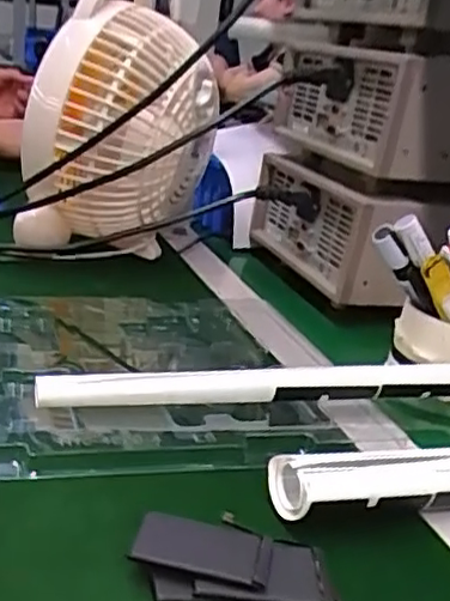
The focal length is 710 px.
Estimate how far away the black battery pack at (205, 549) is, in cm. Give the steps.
Opposite edges: (133, 542), (264, 570)
Physical size: about 6.0 cm
Apparent size = sqrt((264 - 133)^2 + (570 - 542)^2) = 134 px
Distance from the camera = focal length * physical size / apparent size = 710 * 6.0 / 134 = 31.8 cm
